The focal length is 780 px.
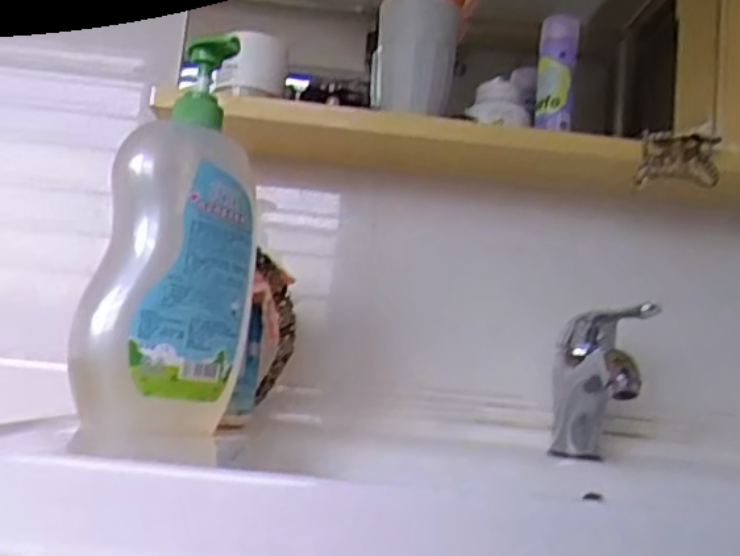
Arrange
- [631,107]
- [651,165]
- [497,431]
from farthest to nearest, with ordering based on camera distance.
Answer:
[631,107] > [497,431] > [651,165]

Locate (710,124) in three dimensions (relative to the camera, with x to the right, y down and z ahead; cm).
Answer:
(36.0, -16.2, 82.5)

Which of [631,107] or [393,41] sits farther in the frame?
[631,107]

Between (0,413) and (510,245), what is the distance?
0.540 metres

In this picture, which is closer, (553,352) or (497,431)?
(553,352)

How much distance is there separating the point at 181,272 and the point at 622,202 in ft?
1.401

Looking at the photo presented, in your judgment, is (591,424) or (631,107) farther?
(631,107)

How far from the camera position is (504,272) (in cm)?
75.0

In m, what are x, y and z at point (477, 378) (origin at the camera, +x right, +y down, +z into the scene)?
(0.109, 0.103, 0.797)

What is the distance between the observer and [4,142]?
81.2 cm

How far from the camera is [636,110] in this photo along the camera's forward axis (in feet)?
7.023

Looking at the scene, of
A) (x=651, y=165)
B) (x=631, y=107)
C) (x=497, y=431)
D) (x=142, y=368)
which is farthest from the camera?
(x=631, y=107)

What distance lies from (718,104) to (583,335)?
0.304 meters

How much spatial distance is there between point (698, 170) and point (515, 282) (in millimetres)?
188

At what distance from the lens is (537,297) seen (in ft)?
2.379

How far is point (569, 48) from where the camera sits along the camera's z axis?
0.724 metres

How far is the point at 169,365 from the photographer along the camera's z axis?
1.640 ft

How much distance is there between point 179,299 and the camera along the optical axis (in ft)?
1.660

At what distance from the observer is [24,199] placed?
32.05 inches

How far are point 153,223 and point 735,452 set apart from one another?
2.341 feet

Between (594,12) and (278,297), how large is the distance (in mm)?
1920

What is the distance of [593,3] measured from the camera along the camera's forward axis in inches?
87.83

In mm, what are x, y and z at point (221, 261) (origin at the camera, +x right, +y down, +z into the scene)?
(-100, -11, 527)
